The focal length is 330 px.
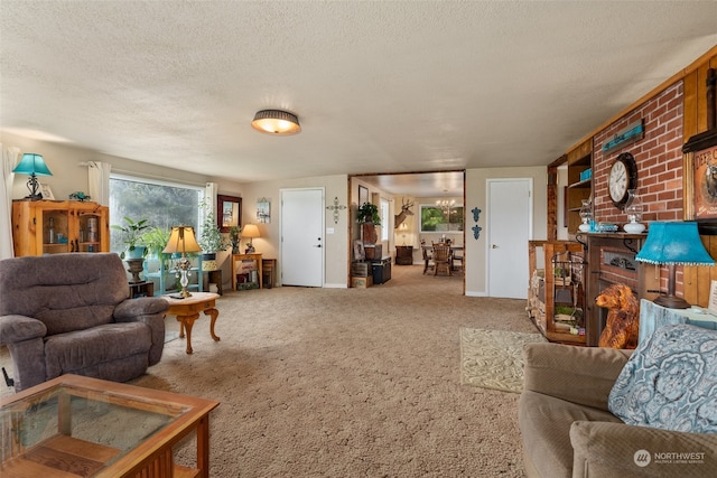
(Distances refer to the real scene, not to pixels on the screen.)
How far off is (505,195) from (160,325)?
530cm

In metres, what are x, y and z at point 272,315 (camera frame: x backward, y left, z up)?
(-4.51, 1.18, -1.05)

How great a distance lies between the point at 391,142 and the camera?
4.02 metres

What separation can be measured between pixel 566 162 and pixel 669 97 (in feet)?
8.96

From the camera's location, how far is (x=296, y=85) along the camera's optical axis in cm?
240

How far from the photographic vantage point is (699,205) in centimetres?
200

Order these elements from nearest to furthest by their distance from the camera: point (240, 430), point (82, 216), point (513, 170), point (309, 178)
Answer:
point (240, 430) < point (82, 216) < point (513, 170) < point (309, 178)

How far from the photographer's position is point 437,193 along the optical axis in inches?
388

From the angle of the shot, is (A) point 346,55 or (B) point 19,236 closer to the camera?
(A) point 346,55

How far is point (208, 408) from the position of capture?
1481 mm

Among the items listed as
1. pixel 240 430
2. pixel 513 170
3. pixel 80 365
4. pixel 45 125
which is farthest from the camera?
pixel 513 170

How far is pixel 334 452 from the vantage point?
1.71 meters

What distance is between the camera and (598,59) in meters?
2.06

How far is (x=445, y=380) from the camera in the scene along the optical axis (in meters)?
2.54

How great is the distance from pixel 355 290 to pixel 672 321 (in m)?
4.85

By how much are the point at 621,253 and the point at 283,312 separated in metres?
3.89

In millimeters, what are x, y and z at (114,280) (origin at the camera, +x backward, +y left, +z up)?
(-2889, 2152, -366)

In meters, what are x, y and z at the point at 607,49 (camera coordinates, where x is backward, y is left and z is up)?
(-1.94, -1.48, 1.12)

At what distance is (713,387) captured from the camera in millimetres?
1032

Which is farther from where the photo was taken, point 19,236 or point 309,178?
point 309,178

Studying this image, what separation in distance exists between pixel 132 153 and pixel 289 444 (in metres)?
4.48

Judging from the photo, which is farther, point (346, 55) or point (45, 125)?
point (45, 125)

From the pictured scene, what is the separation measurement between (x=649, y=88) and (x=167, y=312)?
4.36m
